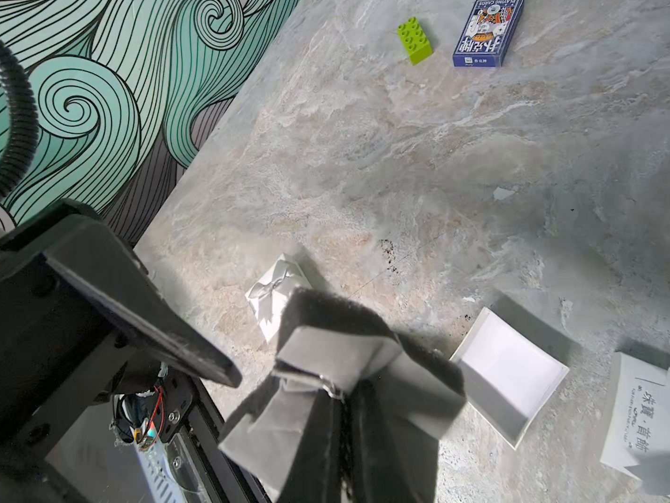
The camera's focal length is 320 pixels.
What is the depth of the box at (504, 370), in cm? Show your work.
Physical size: about 7.5 cm
Opposite edges: (476, 409), (528, 340)
Size in pixels = sqrt((528 - 476)^2 + (409 - 340)^2) = 86 px
Distance from the camera = focal length * physical size / size in pixels = 320 * 7.5 / 86 = 27.9 cm
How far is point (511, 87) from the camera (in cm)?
39.0
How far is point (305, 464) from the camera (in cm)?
6.4
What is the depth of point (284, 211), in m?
0.48
